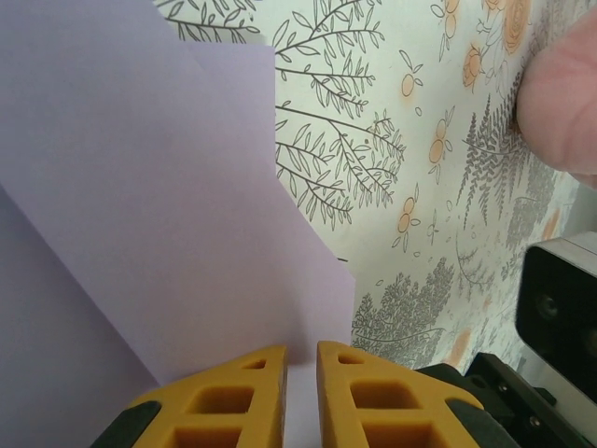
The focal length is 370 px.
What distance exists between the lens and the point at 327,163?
11.6 centimetres

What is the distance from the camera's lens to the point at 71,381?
7.4cm

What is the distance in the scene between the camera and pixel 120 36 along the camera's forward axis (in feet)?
0.197

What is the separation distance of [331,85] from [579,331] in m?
0.109

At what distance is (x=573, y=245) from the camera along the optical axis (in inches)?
4.59

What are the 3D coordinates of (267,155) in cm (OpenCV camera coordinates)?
(-0.7, -1.8, 9.7)

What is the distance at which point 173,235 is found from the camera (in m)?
0.075

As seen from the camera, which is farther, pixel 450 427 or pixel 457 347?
pixel 457 347

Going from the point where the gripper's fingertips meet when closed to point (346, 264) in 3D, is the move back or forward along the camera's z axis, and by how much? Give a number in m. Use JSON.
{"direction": "forward", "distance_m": 0.046}

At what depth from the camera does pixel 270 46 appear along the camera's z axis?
8.9 centimetres

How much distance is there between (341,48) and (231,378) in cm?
9.2

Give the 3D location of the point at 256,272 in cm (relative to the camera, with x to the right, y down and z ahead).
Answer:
(-0.9, 1.1, 8.8)

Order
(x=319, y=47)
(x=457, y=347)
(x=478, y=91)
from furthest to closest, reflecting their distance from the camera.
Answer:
1. (x=457, y=347)
2. (x=478, y=91)
3. (x=319, y=47)

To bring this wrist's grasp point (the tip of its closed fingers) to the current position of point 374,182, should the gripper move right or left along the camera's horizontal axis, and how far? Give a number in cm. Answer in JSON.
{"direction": "right", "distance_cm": 2.8}

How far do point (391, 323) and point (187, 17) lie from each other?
16.0 cm

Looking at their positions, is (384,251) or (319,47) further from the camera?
(384,251)

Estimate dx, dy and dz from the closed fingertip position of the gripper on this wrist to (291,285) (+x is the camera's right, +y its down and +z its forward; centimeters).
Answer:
(-0.3, -1.9, 0.1)

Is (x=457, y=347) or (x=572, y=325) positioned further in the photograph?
(x=457, y=347)

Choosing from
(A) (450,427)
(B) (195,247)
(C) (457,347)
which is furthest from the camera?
(C) (457,347)

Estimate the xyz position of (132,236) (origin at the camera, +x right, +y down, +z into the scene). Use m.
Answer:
(-0.031, 0.002, 0.070)

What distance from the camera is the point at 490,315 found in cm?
34.4

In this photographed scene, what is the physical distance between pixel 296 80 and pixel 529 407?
139 millimetres

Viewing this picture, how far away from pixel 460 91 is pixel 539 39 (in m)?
0.114

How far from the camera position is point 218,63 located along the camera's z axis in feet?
0.261

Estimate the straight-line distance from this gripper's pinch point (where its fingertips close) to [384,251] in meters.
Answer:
0.079

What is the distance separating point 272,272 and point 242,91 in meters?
0.044

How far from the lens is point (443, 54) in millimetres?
150
